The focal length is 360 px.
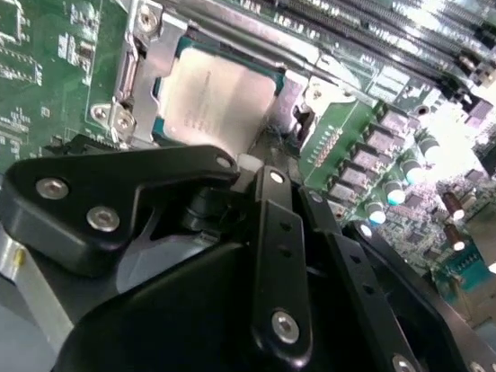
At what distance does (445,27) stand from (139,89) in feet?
0.383

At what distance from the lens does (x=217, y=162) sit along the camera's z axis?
4.37 inches

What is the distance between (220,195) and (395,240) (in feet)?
0.408

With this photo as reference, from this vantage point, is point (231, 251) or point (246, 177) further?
point (246, 177)

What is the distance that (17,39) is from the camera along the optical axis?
0.143m

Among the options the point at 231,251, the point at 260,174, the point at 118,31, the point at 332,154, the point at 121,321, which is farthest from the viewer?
the point at 332,154

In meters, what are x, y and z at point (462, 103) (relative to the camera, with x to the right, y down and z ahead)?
(0.079, -0.031, 0.129)

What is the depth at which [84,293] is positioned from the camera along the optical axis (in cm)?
6.8

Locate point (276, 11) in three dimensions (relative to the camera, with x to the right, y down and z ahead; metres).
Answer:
(0.010, -0.062, 0.125)

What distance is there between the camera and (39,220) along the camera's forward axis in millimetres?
67

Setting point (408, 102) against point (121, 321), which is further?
point (408, 102)

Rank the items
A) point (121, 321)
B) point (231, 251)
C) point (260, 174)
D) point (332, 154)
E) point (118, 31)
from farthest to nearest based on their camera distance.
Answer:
point (332, 154)
point (118, 31)
point (260, 174)
point (231, 251)
point (121, 321)

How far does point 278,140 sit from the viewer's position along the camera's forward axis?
0.479 feet

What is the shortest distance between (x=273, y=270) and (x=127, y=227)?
3.2 cm

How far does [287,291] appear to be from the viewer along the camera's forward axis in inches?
2.79

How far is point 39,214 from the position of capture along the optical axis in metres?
0.067

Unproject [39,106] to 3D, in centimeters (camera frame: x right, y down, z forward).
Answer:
(-9.6, -3.7, 16.2)

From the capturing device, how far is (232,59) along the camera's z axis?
0.432 feet

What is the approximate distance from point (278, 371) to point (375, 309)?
0.095 ft

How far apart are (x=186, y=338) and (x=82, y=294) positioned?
0.074 ft

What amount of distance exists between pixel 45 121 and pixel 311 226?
137mm

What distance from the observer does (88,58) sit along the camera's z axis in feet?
0.473

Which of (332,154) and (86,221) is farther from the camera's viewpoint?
(332,154)
